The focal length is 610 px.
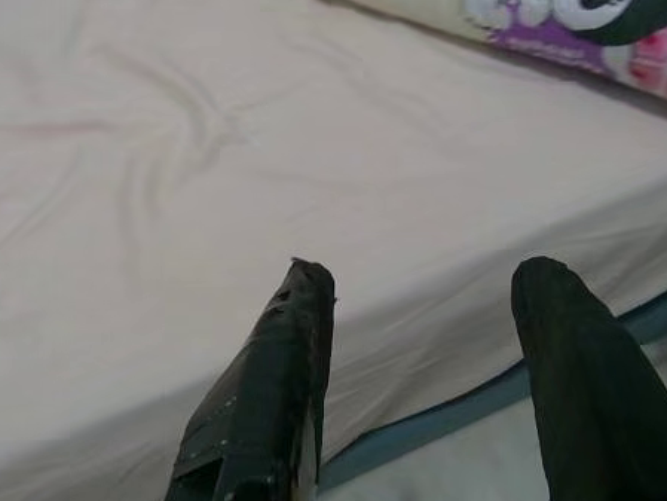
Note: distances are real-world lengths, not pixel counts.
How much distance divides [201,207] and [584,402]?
40.5 centimetres

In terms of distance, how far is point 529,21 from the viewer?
416mm

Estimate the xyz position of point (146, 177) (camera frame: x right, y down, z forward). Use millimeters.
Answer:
(-146, -57, 478)

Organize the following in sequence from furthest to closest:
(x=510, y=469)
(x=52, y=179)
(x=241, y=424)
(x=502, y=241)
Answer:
(x=510, y=469) → (x=52, y=179) → (x=502, y=241) → (x=241, y=424)

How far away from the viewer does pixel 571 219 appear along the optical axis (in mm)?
404

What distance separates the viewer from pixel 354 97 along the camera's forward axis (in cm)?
47.4

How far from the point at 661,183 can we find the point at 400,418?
274 mm

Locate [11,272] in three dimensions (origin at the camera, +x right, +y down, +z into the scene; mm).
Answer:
(-238, 16, 456)

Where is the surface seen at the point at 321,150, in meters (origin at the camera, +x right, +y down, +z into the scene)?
(-0.008, -0.076, 0.457)

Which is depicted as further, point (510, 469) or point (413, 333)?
point (510, 469)

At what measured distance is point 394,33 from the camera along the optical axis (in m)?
0.498

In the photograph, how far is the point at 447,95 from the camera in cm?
45.8

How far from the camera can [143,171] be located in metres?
0.481

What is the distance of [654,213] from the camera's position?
1.359ft

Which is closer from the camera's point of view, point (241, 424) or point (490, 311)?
point (241, 424)

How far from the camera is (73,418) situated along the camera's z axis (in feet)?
1.340

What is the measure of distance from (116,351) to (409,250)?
208mm

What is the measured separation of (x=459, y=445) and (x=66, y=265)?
529mm

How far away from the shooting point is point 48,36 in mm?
587

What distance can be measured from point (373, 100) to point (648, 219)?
221 mm

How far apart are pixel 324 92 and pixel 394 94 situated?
0.187 feet

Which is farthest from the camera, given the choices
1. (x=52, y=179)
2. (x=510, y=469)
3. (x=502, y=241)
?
(x=510, y=469)

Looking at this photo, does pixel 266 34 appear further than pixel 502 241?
Yes
